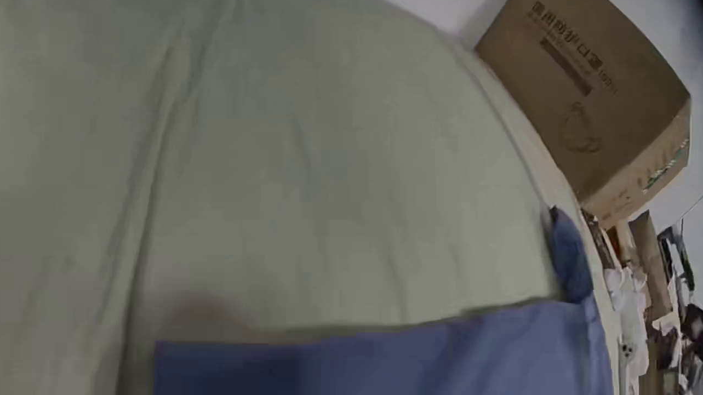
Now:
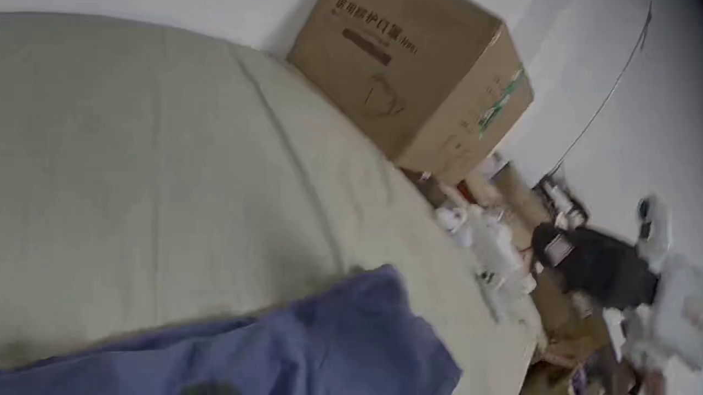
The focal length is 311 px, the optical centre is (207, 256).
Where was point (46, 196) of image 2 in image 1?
[421, 250]
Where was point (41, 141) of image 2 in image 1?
[368, 138]
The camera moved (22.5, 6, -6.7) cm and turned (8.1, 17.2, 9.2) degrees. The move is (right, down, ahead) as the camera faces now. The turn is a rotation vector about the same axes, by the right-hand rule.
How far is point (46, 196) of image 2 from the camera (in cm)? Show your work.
In image 1: (421, 250)
Lens distortion: too large to triangulate
Depth by eye ~ 25.9 cm
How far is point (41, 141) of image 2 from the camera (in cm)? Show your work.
In image 1: (368, 138)
Lens distortion: too large to triangulate
Depth by eye ~ 30.2 cm
